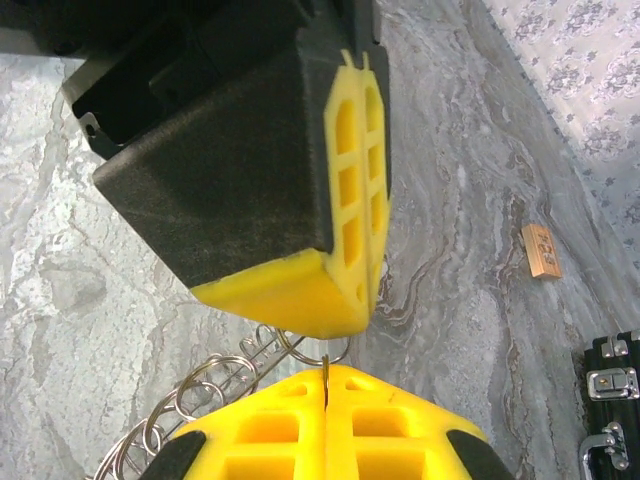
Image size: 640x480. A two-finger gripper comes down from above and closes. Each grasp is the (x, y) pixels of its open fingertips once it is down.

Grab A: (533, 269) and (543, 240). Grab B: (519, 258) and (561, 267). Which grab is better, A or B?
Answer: B

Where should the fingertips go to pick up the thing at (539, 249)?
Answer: [[510, 232], [558, 251]]

